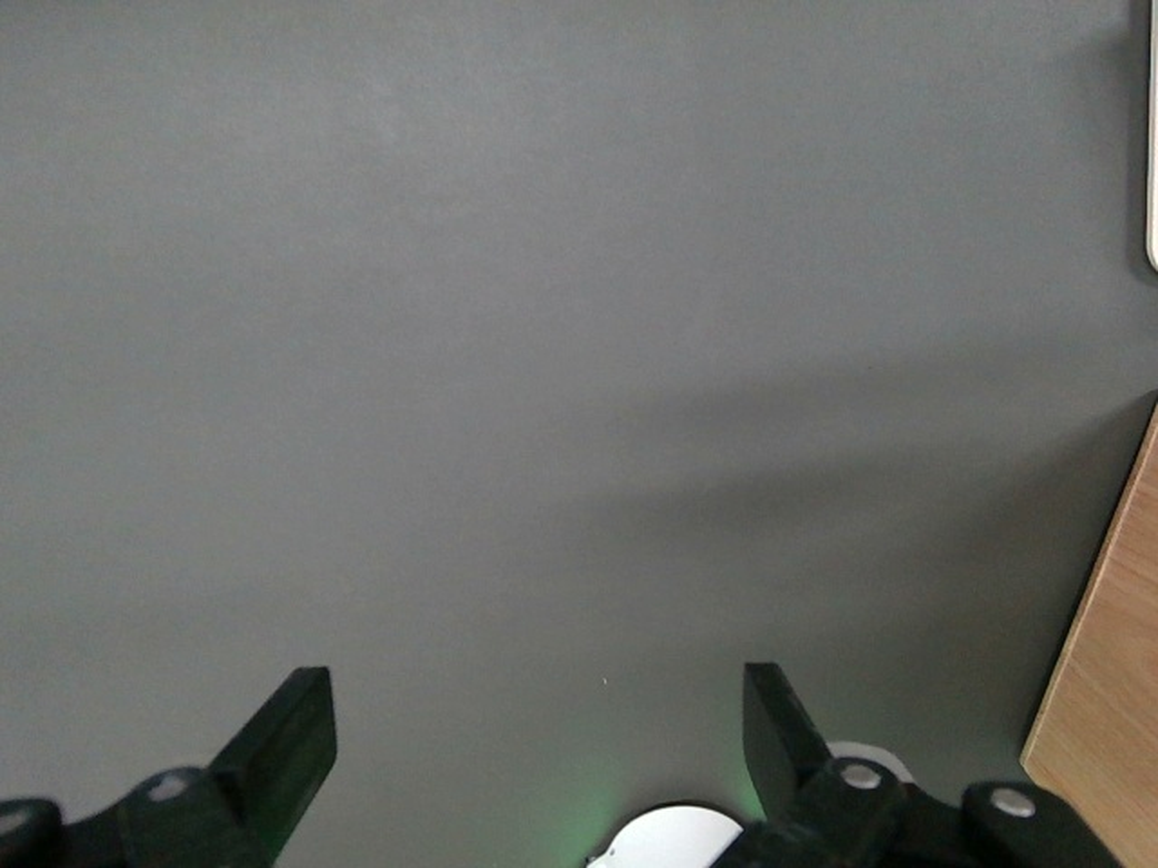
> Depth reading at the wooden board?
Depth: 55.4 cm.
